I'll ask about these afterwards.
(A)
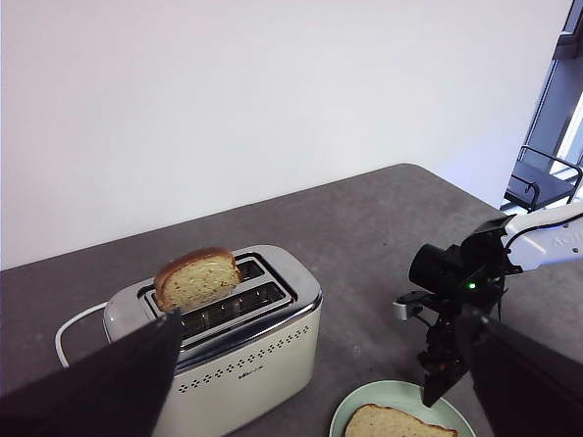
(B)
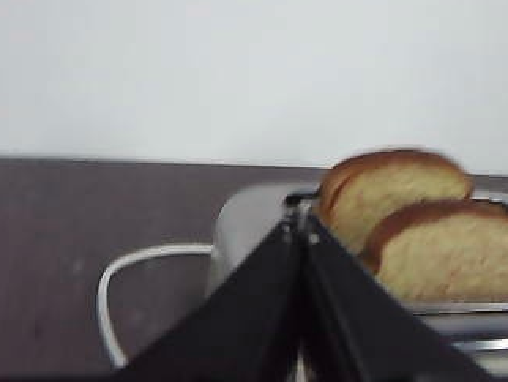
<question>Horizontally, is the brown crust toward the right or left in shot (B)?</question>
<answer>right</answer>
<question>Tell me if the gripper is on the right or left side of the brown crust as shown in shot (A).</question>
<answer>right</answer>
